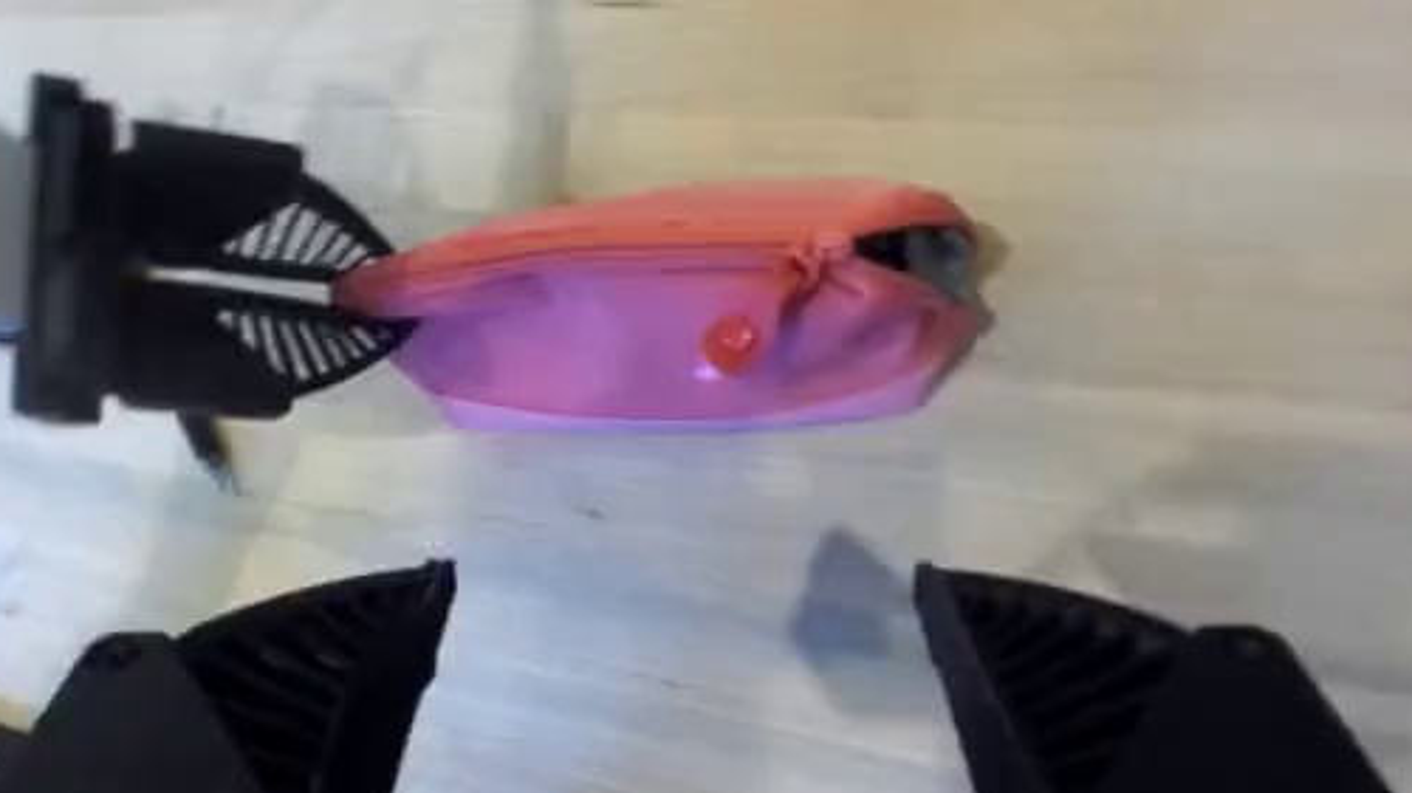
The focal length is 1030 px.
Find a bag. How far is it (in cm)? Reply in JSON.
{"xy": [713, 306], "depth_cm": 32.1}
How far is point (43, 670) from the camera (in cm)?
55.2
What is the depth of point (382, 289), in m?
0.35
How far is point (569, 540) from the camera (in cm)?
43.2
